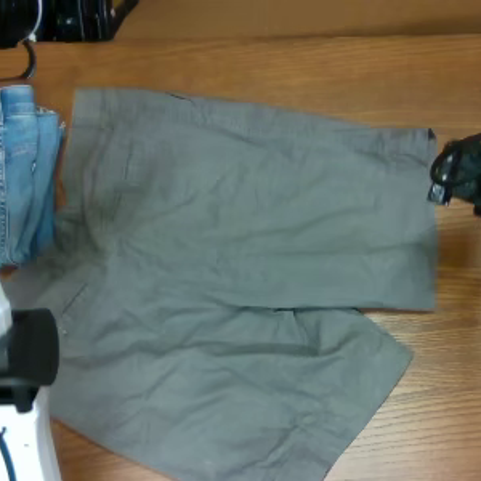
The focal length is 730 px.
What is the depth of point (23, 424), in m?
0.589
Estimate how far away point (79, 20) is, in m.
0.588
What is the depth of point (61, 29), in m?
0.601
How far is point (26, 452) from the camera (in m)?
0.605
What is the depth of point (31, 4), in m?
0.565
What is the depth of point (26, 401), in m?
0.574
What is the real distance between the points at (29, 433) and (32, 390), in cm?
4.5
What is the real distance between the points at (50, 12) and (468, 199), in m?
0.430
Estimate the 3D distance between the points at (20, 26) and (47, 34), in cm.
3.7
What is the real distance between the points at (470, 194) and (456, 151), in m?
0.056
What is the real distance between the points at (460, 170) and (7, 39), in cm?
44.3
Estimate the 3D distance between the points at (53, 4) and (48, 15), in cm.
1.0
